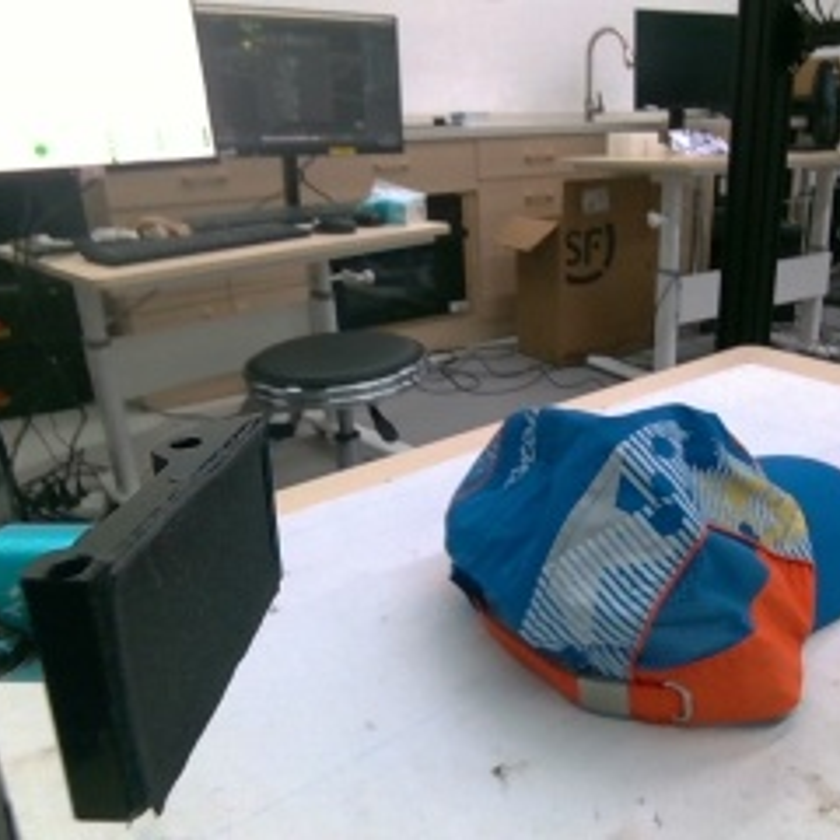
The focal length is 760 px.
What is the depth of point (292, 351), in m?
1.360
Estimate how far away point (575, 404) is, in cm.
67.2
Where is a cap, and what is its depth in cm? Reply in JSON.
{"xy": [659, 551], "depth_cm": 28.1}
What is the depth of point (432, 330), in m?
2.974
